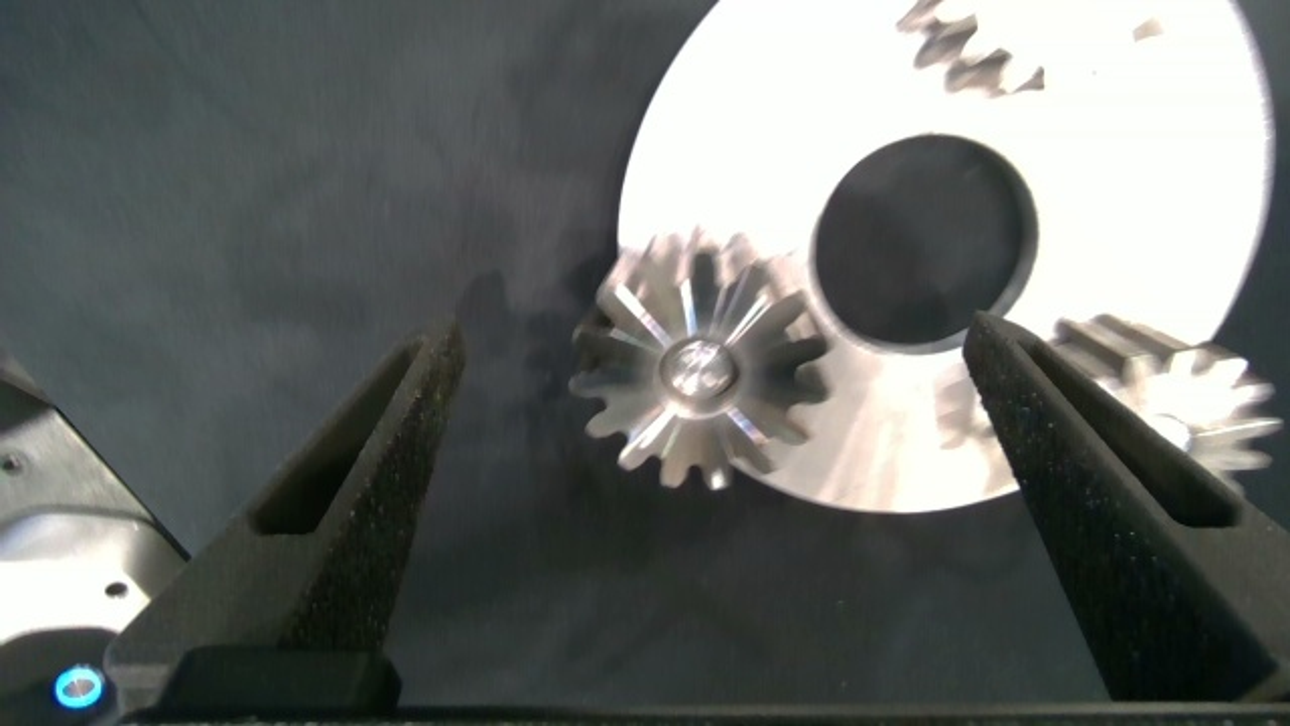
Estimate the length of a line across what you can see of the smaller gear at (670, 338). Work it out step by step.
True span ≈ 4.3 cm
Endpoints: (609, 277), (774, 443)
Apparent span = sqrt((774 - 609)^2 + (443 - 277)^2) = 234 px
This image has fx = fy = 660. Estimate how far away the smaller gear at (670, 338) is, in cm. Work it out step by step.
Depth = focal length * true span / apparent span = 660 * 4.3 / 234 = 12.1 cm
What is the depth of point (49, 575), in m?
0.250
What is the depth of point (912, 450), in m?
0.165
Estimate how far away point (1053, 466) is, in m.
0.095
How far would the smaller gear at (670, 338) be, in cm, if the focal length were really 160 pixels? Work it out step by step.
Depth = focal length * true span / apparent span = 160 * 4.3 / 234 = 2.9 cm
